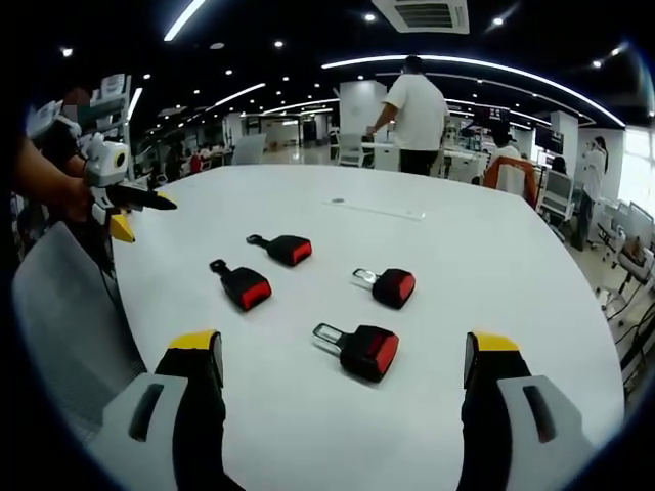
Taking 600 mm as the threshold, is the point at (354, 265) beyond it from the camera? no
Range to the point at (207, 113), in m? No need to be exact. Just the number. 5.00
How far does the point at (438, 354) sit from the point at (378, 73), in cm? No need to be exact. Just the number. 619
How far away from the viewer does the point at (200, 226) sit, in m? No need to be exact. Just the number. 0.53
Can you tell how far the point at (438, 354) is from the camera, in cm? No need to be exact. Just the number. 19
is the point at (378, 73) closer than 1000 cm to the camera yes
